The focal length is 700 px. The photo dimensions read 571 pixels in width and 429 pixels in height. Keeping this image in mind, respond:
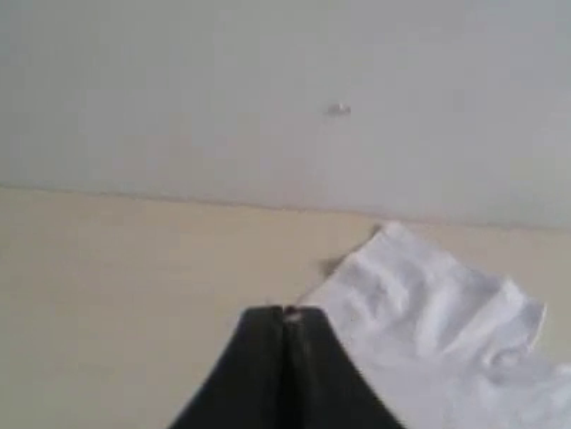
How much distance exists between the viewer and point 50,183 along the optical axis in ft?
2.175

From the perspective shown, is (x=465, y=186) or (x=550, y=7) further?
(x=465, y=186)

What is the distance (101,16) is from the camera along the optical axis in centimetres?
54.9

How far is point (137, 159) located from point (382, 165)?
0.233 metres

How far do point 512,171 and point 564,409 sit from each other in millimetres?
232

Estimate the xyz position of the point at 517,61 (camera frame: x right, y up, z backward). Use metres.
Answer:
(0.200, 0.132, -0.600)

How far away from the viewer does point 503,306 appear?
640 millimetres

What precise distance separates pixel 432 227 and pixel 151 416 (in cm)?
35.8

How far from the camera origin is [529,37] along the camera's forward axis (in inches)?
23.01

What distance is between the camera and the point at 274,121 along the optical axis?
0.629 metres

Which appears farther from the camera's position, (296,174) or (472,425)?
(296,174)

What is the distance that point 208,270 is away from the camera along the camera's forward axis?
62.2 centimetres

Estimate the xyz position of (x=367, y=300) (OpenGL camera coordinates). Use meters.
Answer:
(0.072, -0.076, -0.624)

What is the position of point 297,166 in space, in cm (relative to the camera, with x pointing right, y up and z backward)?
(1.2, 4.6, -66.8)

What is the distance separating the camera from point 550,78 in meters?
0.613

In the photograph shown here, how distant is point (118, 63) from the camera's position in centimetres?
57.8

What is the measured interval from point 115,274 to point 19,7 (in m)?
0.230

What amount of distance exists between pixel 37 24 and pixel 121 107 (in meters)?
0.097

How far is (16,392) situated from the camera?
1.624 ft
